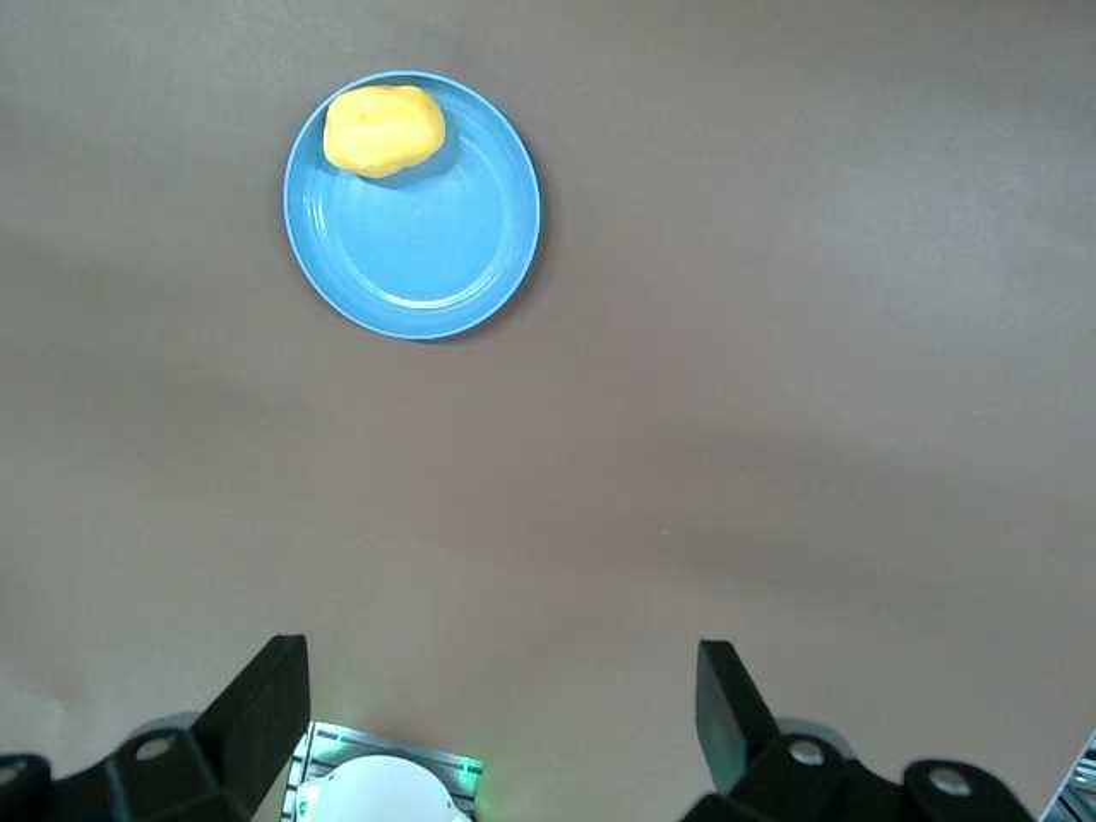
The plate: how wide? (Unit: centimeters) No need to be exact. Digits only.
20
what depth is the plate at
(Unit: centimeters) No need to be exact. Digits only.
54
